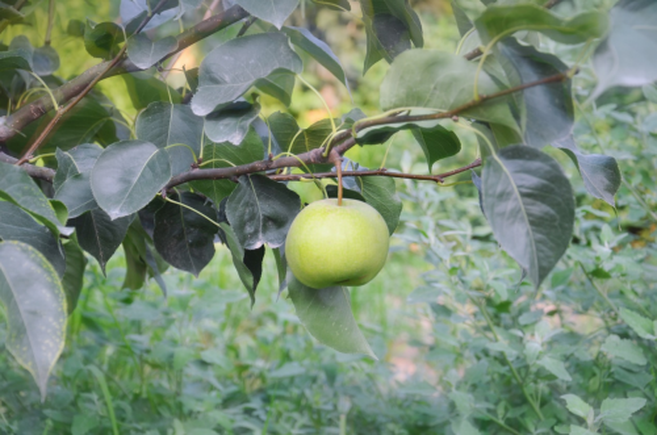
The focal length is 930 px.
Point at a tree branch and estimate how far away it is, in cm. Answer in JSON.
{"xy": [375, 172], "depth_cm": 67.8}
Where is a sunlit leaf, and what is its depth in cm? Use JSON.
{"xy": [329, 317], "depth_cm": 69.4}
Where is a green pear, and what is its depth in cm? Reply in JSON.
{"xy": [337, 243], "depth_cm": 61.9}
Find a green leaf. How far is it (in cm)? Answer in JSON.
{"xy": [528, 208], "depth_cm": 55.8}
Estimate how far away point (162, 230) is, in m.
0.751
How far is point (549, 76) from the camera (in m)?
0.573
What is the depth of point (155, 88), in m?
0.862
